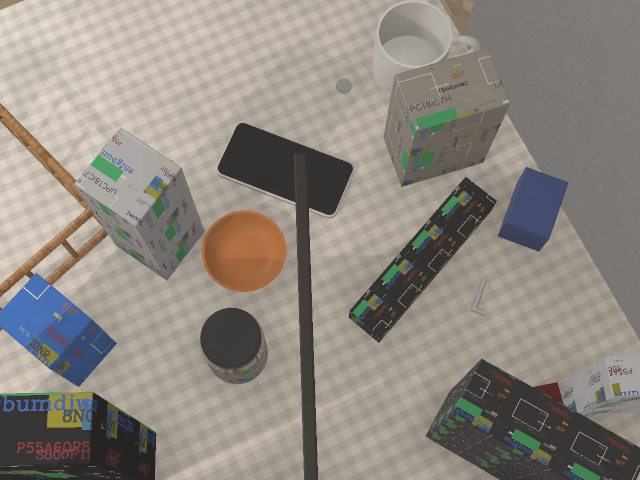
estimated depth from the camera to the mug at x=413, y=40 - 45.8 inches
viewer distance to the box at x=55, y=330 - 36.8 inches
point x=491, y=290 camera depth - 42.5 inches
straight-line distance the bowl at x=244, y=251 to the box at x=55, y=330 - 9.4 inches
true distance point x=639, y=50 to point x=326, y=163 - 20.5 inches
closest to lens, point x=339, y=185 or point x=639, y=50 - point x=339, y=185
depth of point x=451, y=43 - 43.1 inches
